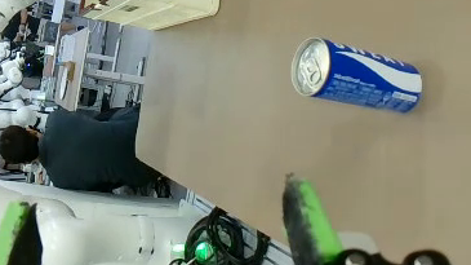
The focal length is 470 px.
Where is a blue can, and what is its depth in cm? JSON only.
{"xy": [358, 74], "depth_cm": 38.7}
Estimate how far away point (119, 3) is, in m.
0.929
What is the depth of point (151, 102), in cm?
115.5
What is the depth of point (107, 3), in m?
0.943
